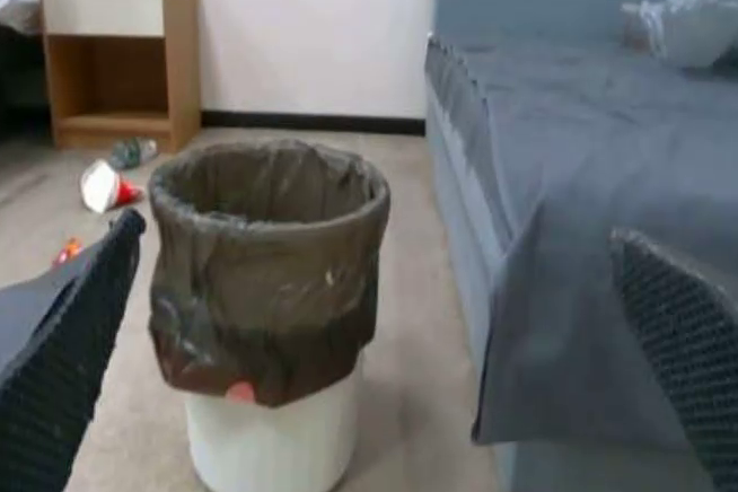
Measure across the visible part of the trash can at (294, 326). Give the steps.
Physical size ≈ 22.9 cm
Edges: (149, 326), (374, 326)
Apparent size = 374 - 149 = 225 px
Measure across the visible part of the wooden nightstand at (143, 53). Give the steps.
Physical size ≈ 44.0 cm
Edges: (46, 57), (198, 52)
Apparent size = √((198 - 46)² + (57 - 52)²) = 152 px
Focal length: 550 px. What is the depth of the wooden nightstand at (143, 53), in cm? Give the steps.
Depth = focal length × physical size / apparent size = 550 × 44.0 / 152 = 159.2 cm
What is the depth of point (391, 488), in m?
0.607
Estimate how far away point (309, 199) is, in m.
0.688
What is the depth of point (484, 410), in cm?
48.6
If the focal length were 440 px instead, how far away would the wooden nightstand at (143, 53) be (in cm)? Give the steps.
Depth = focal length × physical size / apparent size = 440 × 44.0 / 152 = 127.4 cm
